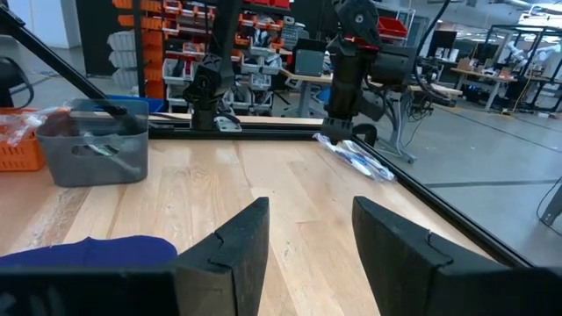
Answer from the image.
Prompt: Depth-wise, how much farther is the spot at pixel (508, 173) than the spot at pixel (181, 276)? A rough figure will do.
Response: 2.8 m

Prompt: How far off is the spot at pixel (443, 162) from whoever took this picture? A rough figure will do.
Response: 2.9 m

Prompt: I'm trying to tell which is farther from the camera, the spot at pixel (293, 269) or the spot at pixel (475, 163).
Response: The spot at pixel (475, 163)

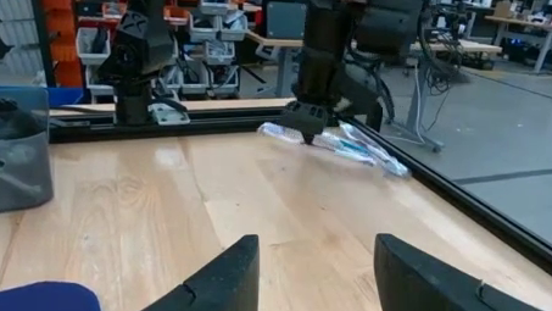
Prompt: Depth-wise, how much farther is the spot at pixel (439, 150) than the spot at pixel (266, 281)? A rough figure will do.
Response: 2.5 m

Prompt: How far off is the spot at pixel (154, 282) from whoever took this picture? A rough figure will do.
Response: 0.3 m

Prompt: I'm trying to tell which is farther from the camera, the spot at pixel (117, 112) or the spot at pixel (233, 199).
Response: The spot at pixel (117, 112)

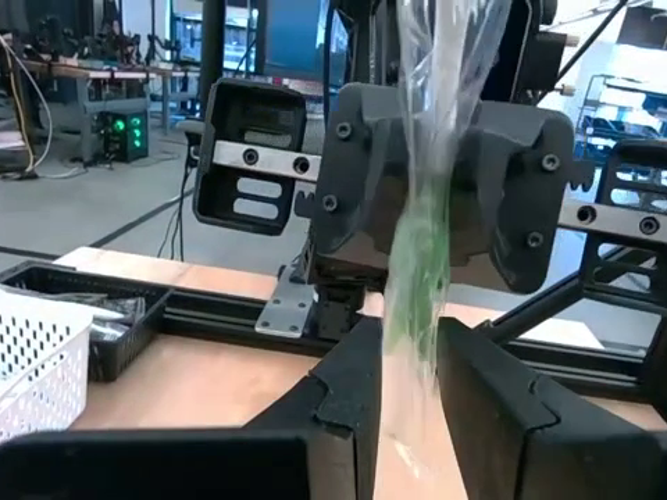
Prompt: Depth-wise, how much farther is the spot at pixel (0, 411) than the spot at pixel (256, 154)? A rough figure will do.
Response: 0.1 m

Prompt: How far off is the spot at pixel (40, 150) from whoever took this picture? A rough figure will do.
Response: 3.8 m

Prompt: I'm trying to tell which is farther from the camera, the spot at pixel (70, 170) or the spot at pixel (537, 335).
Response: The spot at pixel (70, 170)

